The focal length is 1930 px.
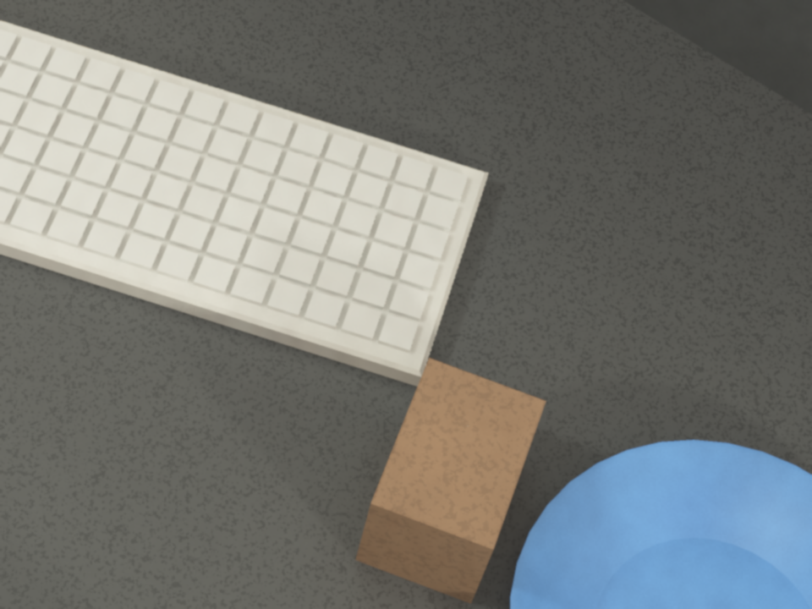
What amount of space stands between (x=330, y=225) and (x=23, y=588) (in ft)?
0.785

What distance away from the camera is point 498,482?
85.7cm

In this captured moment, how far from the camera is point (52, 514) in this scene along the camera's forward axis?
0.888 m

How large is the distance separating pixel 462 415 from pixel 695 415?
0.489 feet

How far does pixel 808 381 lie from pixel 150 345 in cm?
33.2

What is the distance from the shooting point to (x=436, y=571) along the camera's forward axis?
0.877 meters

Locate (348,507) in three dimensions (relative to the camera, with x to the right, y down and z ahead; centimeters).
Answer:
(-2.7, 9.6, 91.0)

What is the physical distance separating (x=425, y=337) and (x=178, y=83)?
0.194 metres

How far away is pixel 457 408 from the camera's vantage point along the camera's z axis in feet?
2.866

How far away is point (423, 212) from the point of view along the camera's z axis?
0.983 metres

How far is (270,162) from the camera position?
98.7cm

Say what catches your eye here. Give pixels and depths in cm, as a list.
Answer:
- keyboard [227,205]: 96.9 cm

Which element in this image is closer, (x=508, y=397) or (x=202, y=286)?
(x=508, y=397)

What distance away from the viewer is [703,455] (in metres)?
0.925

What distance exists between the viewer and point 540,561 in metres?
0.887

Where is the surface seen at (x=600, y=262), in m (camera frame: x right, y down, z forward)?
(0.101, -0.022, 1.002)

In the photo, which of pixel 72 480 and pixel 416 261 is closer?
pixel 72 480
